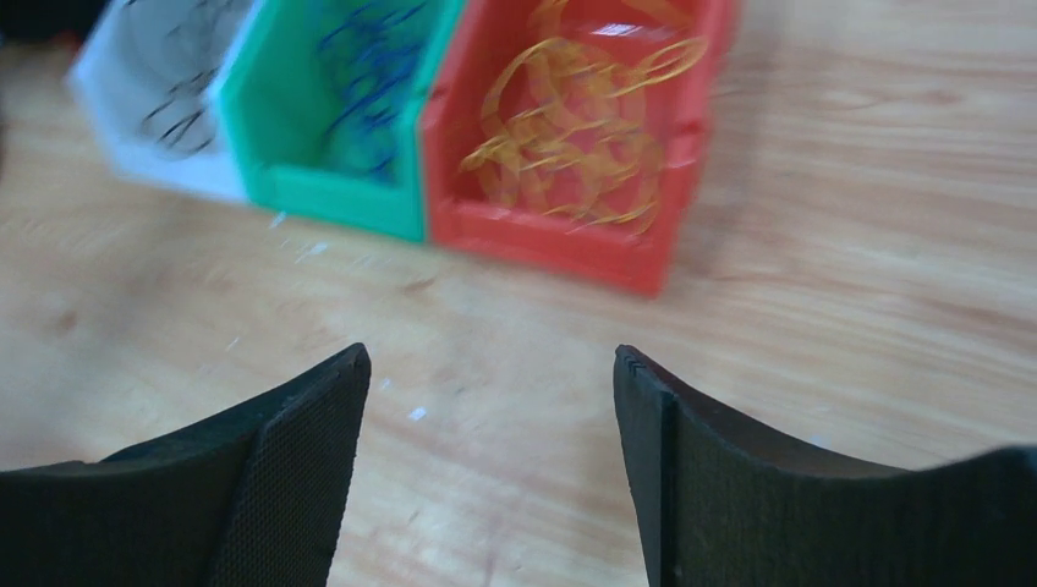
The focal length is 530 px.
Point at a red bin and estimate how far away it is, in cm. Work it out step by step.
Location: (603, 247)
Edge pixels: (431, 90), (704, 150)
Size in pixels = sqrt((704 - 431)**2 + (150 - 90)**2) = 280 px
Real size ~ 12.6 cm
Distance = focal length * real size / size in pixels = 530 * 12.6 / 280 = 23.9 cm
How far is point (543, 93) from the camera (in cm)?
31.3
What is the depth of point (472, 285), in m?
0.296
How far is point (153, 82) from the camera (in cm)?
35.4
